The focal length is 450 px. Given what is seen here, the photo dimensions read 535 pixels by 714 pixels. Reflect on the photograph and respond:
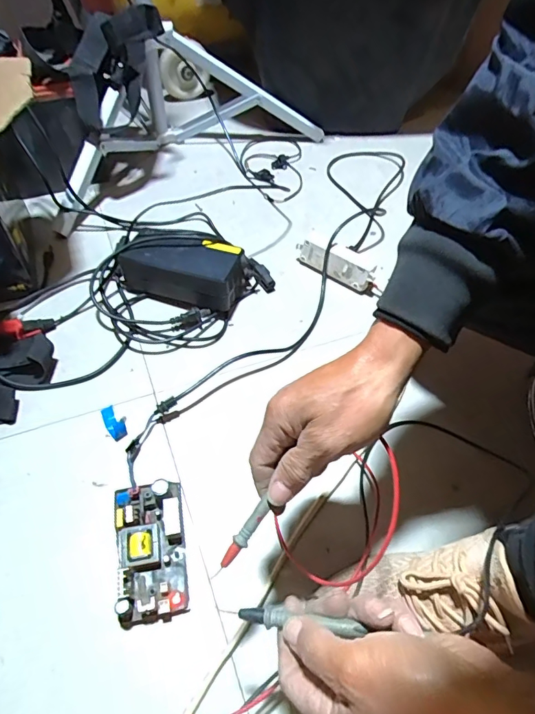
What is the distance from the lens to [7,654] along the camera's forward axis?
40.7cm

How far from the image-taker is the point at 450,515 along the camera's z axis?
0.502m

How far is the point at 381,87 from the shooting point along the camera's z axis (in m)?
0.872

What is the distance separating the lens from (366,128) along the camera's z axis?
3.054ft

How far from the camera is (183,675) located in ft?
1.331

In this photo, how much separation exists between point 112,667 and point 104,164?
713 mm

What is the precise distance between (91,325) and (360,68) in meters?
0.678

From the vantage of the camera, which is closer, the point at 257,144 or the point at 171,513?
the point at 171,513

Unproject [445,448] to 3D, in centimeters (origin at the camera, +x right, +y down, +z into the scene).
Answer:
(21.7, 11.1, 54.5)

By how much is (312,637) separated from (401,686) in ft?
0.195

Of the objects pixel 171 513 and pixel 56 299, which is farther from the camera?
pixel 56 299

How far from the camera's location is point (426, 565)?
39.4 centimetres

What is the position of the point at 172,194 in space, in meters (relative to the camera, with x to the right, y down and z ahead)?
(-0.174, -0.297, 0.822)

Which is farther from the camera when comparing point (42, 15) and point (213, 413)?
point (42, 15)

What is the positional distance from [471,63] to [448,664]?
45.00 inches

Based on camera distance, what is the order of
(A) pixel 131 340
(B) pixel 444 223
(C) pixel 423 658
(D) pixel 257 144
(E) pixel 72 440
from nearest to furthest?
1. (C) pixel 423 658
2. (B) pixel 444 223
3. (E) pixel 72 440
4. (A) pixel 131 340
5. (D) pixel 257 144

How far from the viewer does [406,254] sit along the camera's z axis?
31.5 centimetres

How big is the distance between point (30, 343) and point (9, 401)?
7.6 centimetres

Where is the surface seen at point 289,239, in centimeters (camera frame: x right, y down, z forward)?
(3.6, -19.8, 75.5)

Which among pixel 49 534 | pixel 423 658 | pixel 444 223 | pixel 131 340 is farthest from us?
pixel 131 340

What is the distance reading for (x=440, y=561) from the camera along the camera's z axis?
389 millimetres

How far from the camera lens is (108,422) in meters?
0.539

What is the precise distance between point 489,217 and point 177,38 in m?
0.703
